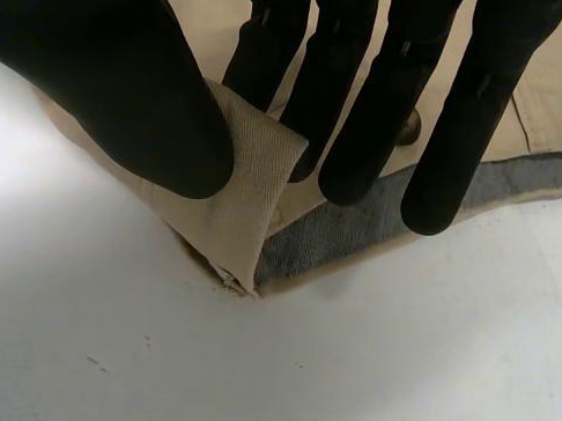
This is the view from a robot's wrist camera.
Question: Based on this photo, what's the distance between the spot at pixel (221, 296) and the spot at pixel (443, 420), in centimetres? No need to be exact.
Answer: 11 cm.

Question: Which one's nearer, the spot at pixel (400, 161) or the spot at pixel (20, 364)?
Answer: The spot at pixel (20, 364).

Question: camera to the spot at pixel (443, 420) longer than camera to the spot at pixel (331, 187)? True or false?
Answer: True.

